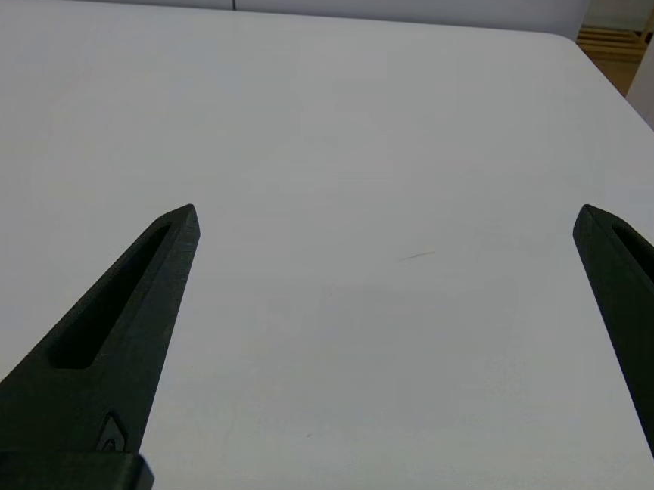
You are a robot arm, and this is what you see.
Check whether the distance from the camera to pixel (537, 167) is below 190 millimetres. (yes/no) no
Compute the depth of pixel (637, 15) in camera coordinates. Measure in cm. 233.7 centimetres
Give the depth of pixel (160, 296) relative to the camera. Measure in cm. 10.9 centimetres
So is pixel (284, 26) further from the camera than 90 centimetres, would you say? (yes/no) no
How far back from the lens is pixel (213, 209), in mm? 364 millimetres
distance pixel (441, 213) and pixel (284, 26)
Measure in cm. 36.4 centimetres
